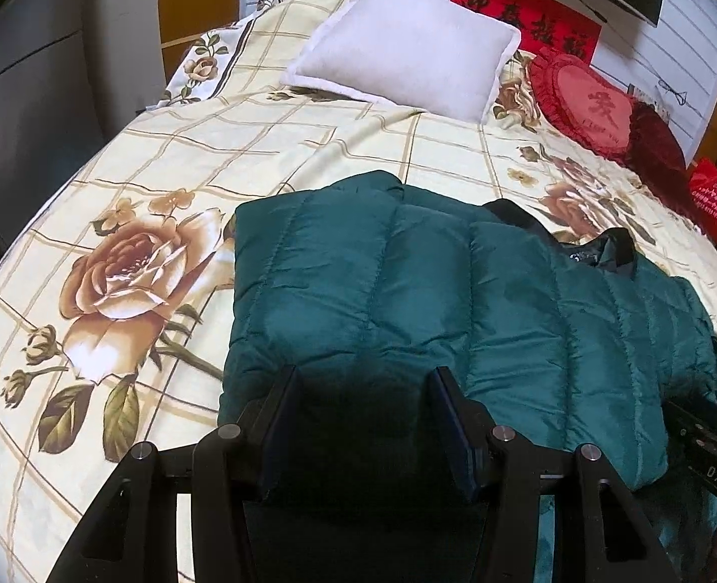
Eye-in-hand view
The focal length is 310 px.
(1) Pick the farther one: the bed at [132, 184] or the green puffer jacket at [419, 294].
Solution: The bed.
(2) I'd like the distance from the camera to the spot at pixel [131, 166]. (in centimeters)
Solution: ~28.6 centimeters.
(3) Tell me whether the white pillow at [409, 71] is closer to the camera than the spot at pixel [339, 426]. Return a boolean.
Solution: False
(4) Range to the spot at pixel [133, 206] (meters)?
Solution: ~0.254 meters.
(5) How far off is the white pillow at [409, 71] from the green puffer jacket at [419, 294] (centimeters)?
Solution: ~51.4 centimeters.
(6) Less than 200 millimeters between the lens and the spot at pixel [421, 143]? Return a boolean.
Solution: False
